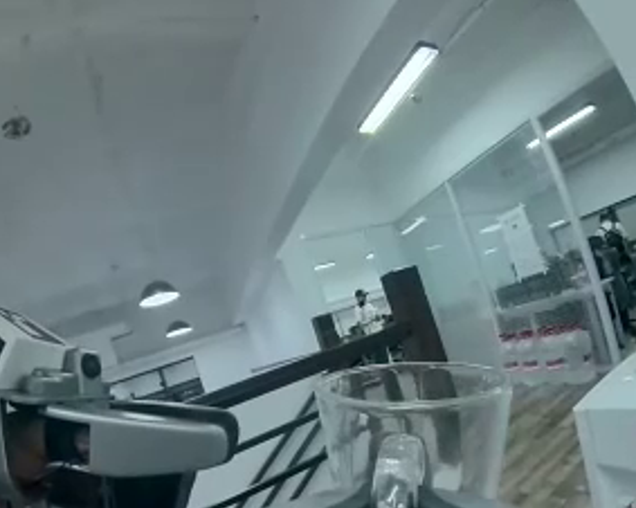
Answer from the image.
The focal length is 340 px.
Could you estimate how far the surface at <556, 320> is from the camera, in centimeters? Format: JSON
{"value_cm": 259.8}
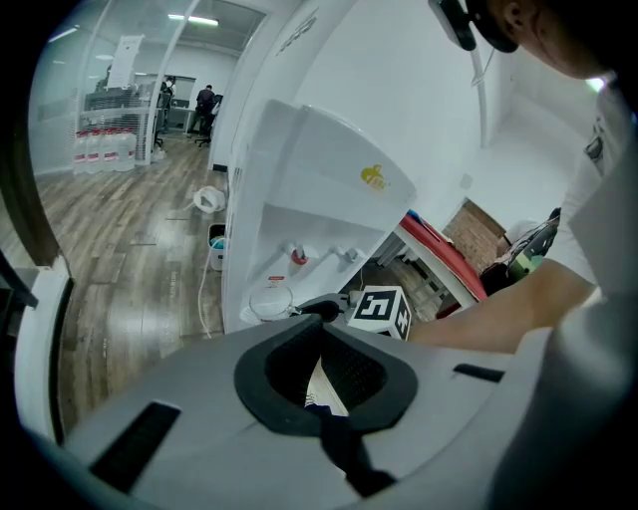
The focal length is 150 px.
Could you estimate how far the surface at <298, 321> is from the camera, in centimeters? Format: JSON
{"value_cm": 9.4}
